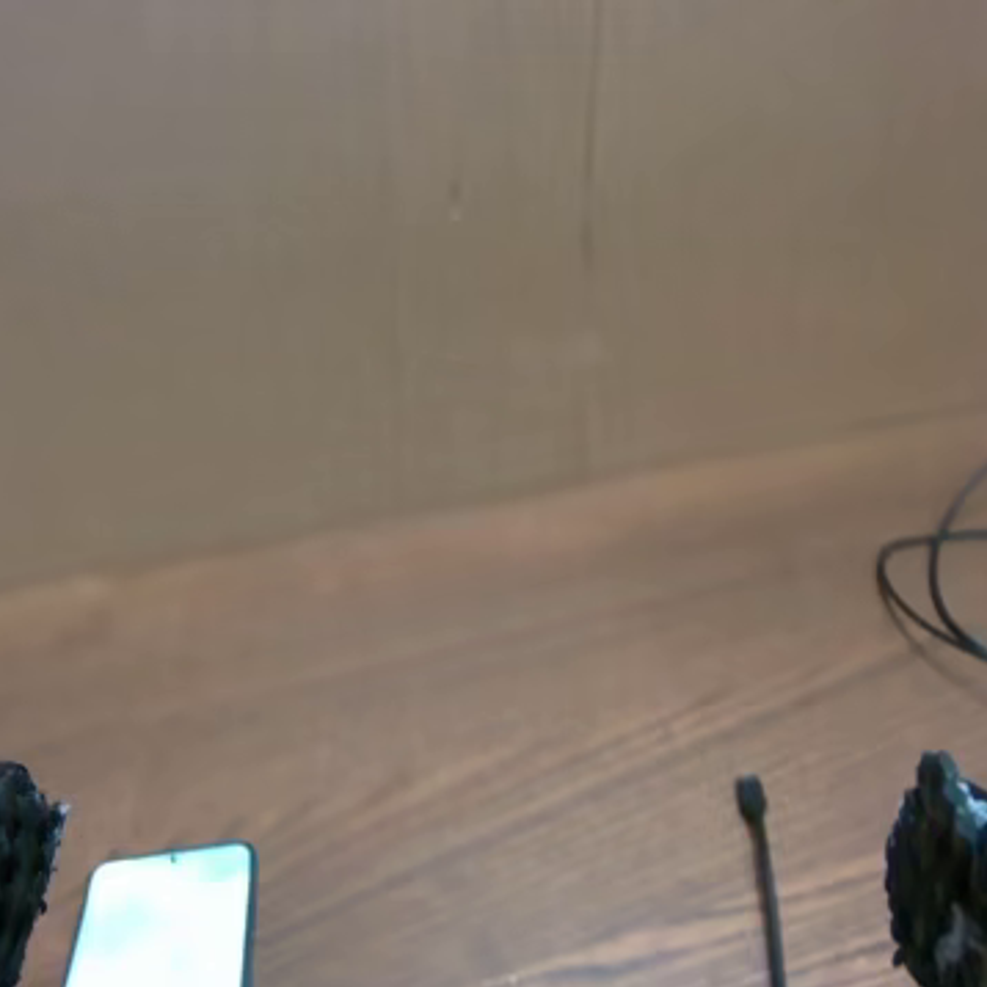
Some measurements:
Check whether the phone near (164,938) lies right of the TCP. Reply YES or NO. NO
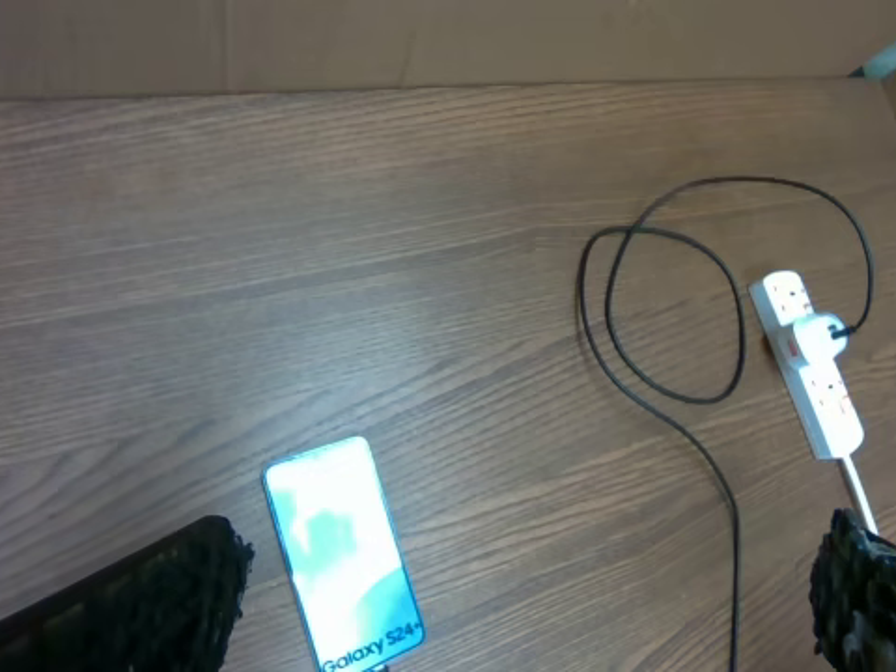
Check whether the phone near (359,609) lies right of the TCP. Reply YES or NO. NO
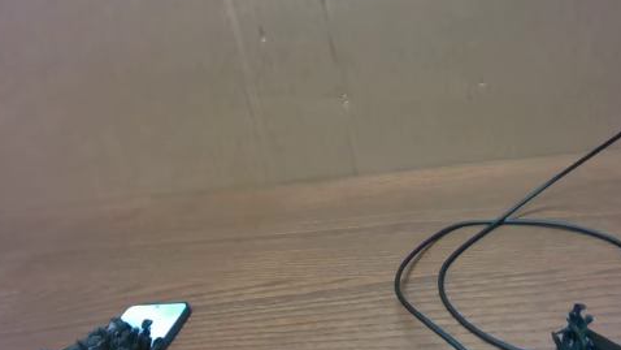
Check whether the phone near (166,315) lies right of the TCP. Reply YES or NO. NO
